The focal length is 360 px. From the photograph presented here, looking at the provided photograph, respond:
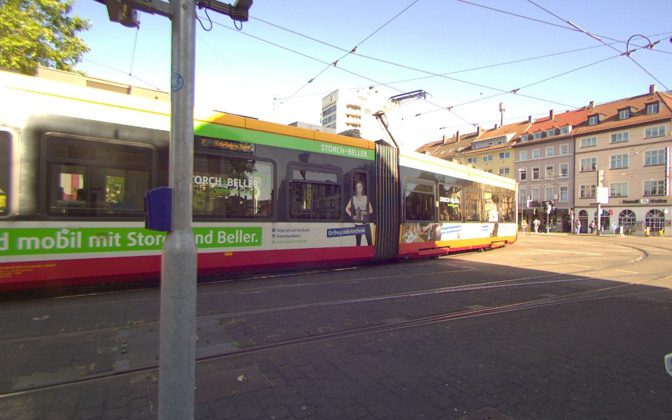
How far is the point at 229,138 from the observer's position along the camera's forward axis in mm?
7027

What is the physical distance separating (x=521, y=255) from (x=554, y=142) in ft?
177

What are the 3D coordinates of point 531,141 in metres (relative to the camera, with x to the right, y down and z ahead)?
(33.05, -11.06, 60.75)

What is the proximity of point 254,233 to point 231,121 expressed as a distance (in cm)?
219

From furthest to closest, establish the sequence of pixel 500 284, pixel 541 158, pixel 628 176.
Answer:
pixel 541 158 > pixel 628 176 > pixel 500 284

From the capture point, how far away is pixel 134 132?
611 centimetres

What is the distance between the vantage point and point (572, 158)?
5503 cm

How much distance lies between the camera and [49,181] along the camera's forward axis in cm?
537

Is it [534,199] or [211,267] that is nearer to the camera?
[211,267]

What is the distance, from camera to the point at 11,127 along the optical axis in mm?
5080

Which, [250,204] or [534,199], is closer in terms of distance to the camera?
[250,204]

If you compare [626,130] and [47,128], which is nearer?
[47,128]

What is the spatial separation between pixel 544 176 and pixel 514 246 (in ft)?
164

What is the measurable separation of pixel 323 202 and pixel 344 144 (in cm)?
266

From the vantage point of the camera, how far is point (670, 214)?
4494 centimetres

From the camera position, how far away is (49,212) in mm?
5297

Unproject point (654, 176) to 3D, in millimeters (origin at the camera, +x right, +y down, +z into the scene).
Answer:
(41291, -4138, 46488)

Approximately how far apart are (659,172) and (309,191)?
55.3 metres

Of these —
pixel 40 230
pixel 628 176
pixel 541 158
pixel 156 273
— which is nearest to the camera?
pixel 40 230

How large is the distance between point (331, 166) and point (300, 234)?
1.77 m

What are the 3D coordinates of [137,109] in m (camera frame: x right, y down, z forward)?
(-3.37, -1.63, 6.10)

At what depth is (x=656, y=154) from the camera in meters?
46.6

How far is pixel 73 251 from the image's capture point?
5473 mm
